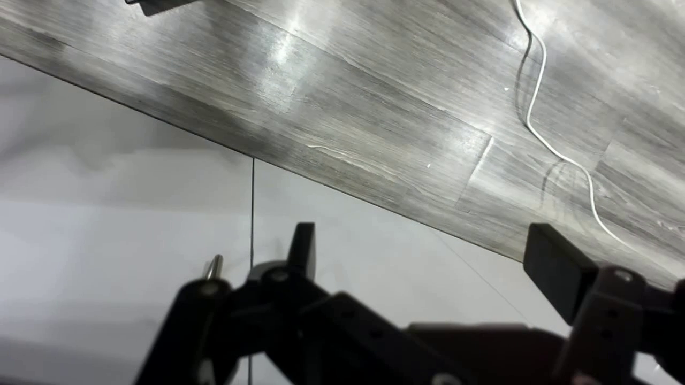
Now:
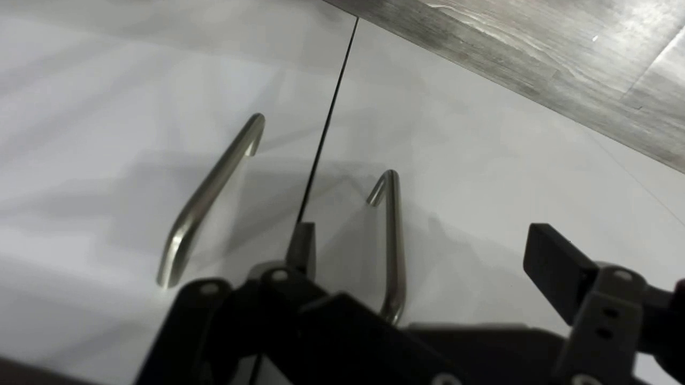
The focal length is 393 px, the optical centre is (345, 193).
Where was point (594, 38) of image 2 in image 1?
[428, 165]
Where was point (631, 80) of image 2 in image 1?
[458, 192]
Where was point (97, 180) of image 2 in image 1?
[125, 310]
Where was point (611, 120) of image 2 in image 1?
[452, 221]
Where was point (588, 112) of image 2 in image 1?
[435, 217]
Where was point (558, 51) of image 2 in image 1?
[406, 175]
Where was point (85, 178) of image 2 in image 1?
[117, 310]
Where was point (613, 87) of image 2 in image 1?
[447, 198]
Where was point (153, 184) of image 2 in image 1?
[158, 309]
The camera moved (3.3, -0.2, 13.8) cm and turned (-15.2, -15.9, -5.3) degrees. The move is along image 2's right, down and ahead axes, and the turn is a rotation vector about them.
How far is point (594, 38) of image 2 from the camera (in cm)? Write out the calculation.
Same point in image 1: (428, 165)
Lens distortion: small
Corrected for the turn = (428, 165) rotated by (15.2, 15.9, 5.3) degrees = (570, 61)
Disparity in x = 570 − 594 = -24 px
Pixels from centre = 570 − 345 = 225 px
Depth = (focal length × move right − pixels from centre × move ahead) / disparity = (393 × 3.3 − 225 × 13.8) / (-24) = (1296.9 − 3105) / (-24) = -1808.1 / (-24) = 75.3 cm
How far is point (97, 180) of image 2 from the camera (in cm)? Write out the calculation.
Same point in image 1: (125, 310)
Lens distortion: small
Corrected for the turn = (125, 310) rotated by (15.2, 15.9, 5.3) degrees = (253, 183)
Disparity in x = 253 − 97 = 156 px
Pixels from centre = 253 − 345 = -92 px
Depth = (focal length × move right − pixels from centre × move ahead) / disparity = (393 × 3.3 − (-92) × 13.8) / 156 = (1296.9 − (-1269.6)) / 156 = 2566.5 / 156 = 16.5 cm
